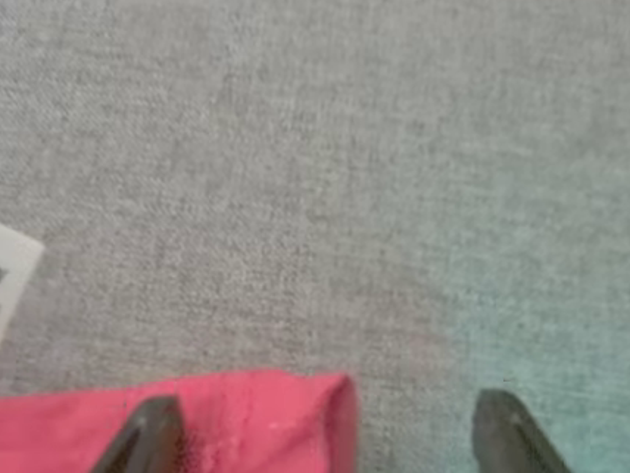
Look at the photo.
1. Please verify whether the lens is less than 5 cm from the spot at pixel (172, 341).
No.
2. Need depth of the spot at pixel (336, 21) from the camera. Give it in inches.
Close to 6.0 in.
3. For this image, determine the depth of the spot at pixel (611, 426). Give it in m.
The spot at pixel (611, 426) sits about 0.110 m away.
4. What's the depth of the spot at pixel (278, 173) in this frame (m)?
The depth is 0.132 m.
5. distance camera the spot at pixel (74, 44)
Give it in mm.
Somewhere near 147 mm.
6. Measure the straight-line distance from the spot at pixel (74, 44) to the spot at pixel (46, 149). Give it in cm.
Roughly 2.5 cm in a straight line.
